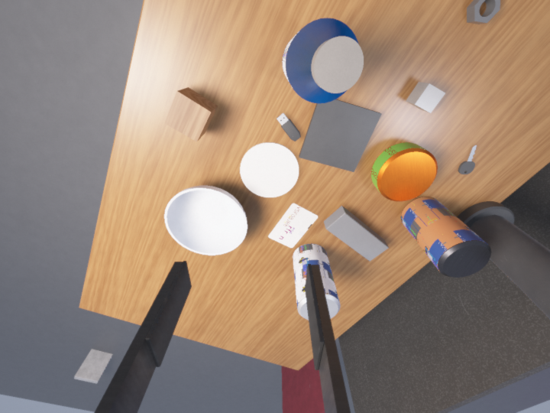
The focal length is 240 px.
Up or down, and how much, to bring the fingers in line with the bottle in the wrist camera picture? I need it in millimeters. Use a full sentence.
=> To line the gripper up with the bottle in its own frame, it must move 77 mm up.
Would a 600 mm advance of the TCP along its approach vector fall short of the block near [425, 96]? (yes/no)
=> no
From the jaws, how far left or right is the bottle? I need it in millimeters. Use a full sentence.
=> The lateral shift required before the jaws line up with the bottle is 42 mm to the right.
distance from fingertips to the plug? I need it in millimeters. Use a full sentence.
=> From the fingertips, the distance to the plug comes to 282 mm.
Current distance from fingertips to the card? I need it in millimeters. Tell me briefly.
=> The card lies roughly 343 mm from the fingertips.
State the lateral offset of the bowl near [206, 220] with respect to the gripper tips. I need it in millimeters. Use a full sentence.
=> The off-center distance of the bowl from the gripper centerline is 112 mm to the left.
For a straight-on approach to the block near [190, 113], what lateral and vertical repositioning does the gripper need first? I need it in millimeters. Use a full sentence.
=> The lateral and vertical move bringing the gripper in line with the block near [190, 113] is 94 mm to the left and 26 mm up.
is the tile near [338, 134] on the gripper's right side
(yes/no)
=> yes
